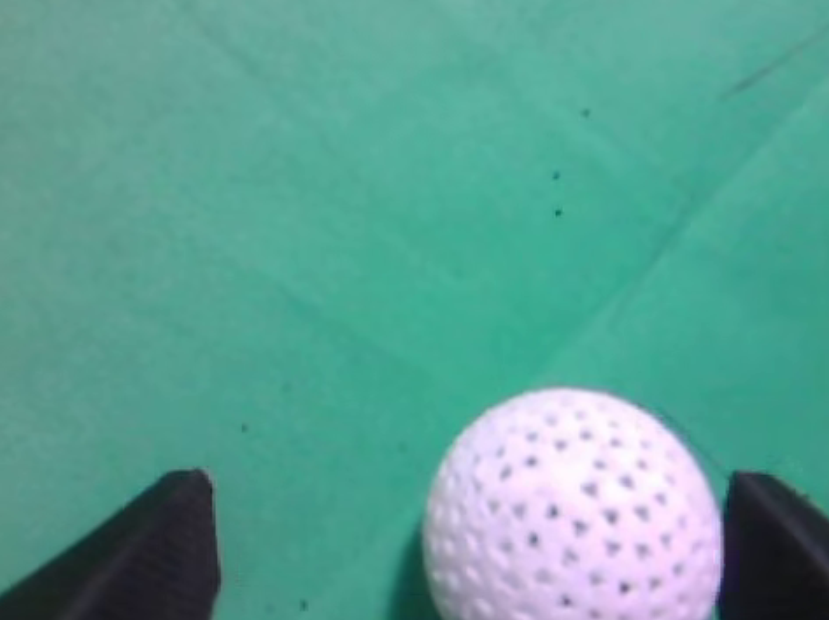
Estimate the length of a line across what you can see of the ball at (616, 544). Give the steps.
Physical size: about 3.7 cm
Edge pixels: (423, 544), (721, 544)
Apparent size = 721 - 423 = 298 px
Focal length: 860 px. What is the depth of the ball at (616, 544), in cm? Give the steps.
Distance from the camera = focal length * physical size / apparent size = 860 * 3.7 / 298 = 10.7 cm
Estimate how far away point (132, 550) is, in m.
0.092
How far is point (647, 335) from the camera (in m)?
0.148
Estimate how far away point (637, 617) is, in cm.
10.1
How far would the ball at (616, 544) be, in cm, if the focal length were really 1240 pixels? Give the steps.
Distance from the camera = focal length * physical size / apparent size = 1240 * 3.7 / 298 = 15.4 cm
